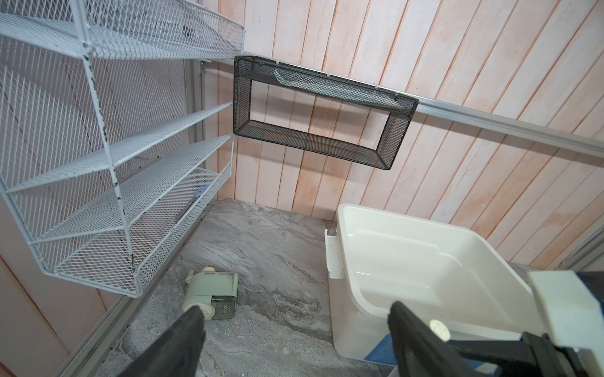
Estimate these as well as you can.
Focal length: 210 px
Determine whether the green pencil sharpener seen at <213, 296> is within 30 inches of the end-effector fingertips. Yes
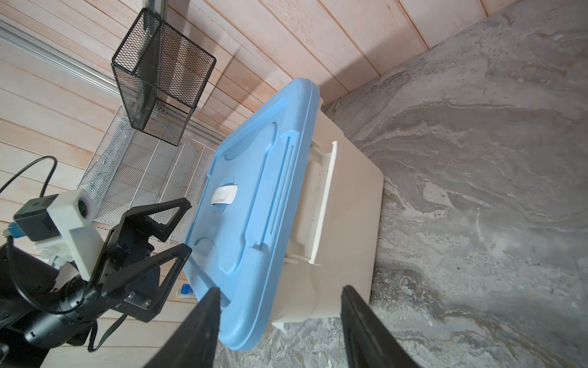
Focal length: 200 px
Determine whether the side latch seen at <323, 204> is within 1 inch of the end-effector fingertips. No
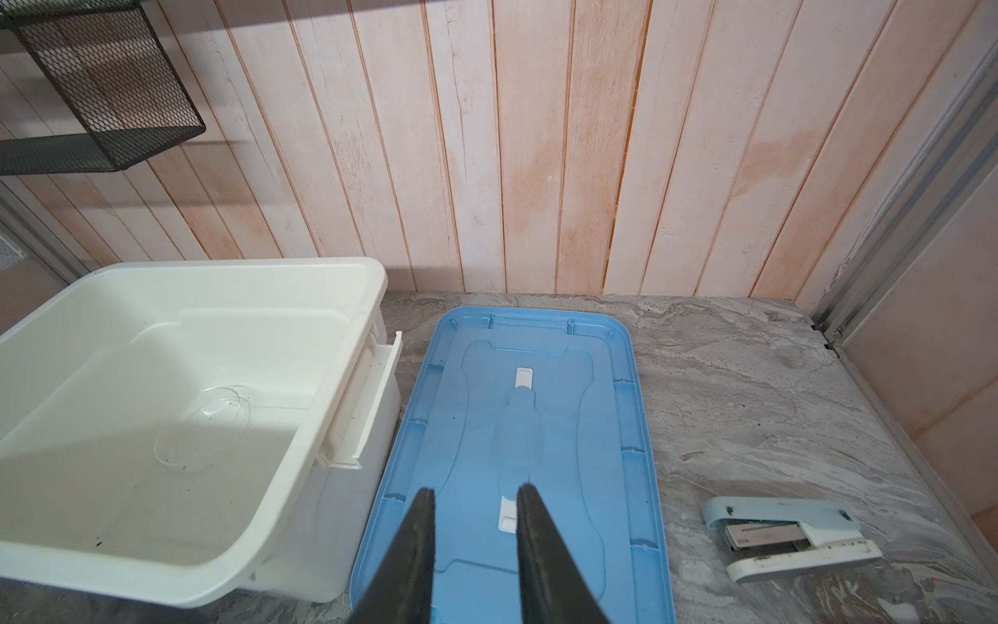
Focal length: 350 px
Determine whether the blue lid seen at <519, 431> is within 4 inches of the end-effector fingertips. No
